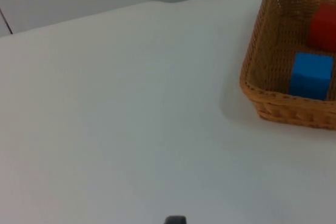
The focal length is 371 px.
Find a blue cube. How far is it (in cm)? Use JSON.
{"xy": [310, 75], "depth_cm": 48.4}
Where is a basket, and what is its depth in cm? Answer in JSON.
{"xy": [303, 110], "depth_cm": 47.1}
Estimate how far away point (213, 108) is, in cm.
54.2
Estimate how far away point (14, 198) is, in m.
0.46
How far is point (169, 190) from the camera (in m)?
0.46
